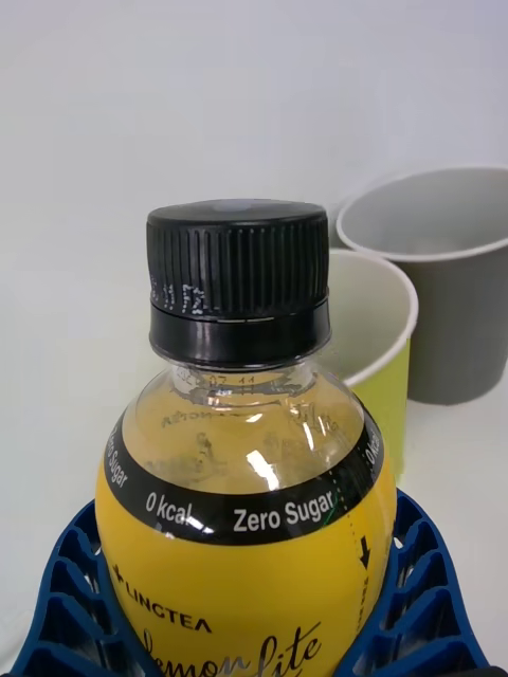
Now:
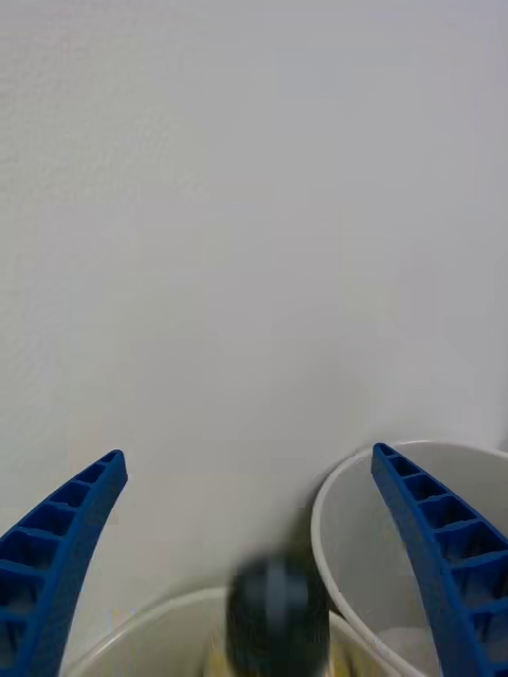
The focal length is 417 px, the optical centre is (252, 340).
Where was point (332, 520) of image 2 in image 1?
[353, 228]
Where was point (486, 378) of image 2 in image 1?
[483, 129]
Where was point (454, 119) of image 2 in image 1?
out of view
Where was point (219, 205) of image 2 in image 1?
[243, 2]
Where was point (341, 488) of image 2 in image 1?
[358, 210]
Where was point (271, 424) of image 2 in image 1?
[301, 160]
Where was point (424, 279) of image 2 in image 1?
[407, 40]
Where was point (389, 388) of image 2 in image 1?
[389, 137]
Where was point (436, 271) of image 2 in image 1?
[417, 31]
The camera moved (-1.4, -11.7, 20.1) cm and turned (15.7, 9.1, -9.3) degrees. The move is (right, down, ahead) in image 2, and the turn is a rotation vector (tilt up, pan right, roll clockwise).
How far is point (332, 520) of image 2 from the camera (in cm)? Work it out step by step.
Match in image 1: (353, 228)
Lens distortion: small
With the camera's turn undone = (353, 228) rotated by (-15.7, -9.1, 9.3) degrees = (290, 357)
Shift in y = 357 − 520 = -163 px
Pixels from centre = 357 − 340 = 17 px
Depth = (focal length × move down − pixels from centre × move ahead) / shift = (417 × (-11.7) − 17 × 20.1) / (-163) = (-4878.9 − 341.7) / (-163) = -5220.6 / (-163) = 32.0 cm
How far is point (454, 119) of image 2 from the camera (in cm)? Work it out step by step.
Match in image 1: out of view, so can't triangulate
Estimated depth ≈ 31.1 cm
